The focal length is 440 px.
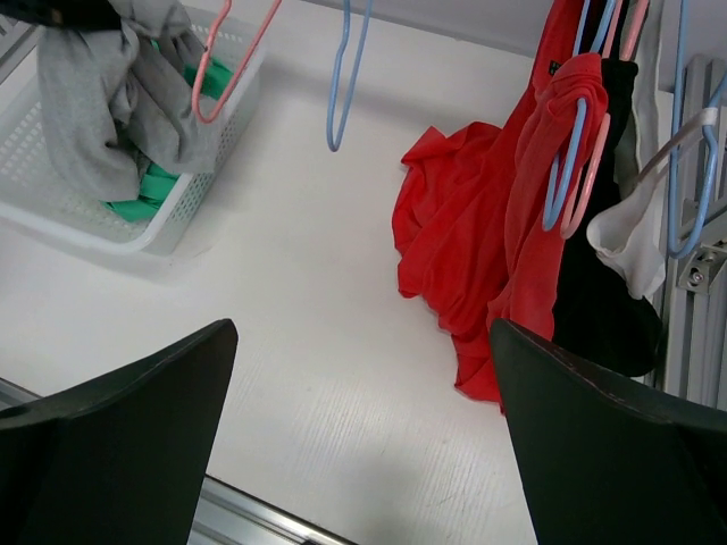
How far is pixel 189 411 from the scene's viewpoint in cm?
11.2

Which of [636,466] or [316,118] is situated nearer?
[636,466]

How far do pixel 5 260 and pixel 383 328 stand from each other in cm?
50.6

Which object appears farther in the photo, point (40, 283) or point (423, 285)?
point (40, 283)

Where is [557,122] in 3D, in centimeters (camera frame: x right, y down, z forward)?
(9.4, -7.7, 21.6)

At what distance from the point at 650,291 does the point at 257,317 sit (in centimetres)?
45.5

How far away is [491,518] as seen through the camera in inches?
17.77

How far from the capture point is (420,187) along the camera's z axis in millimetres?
576

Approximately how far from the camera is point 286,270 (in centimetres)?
56.0

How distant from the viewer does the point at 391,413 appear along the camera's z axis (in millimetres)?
493

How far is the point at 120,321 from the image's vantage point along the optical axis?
54.2 cm

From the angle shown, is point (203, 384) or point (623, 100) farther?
point (623, 100)

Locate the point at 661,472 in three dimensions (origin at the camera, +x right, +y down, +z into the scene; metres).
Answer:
(0.044, 0.029, 0.064)

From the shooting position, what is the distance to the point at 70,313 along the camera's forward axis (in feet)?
1.80

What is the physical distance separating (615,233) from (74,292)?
61.2 cm

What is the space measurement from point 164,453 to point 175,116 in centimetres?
46.3

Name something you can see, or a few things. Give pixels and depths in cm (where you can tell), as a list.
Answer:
- empty blue hanger [347,92]
- empty pink hanger [228,68]
- black garment [602,308]: 48.5 cm

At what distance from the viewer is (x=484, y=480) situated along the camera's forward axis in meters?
0.46
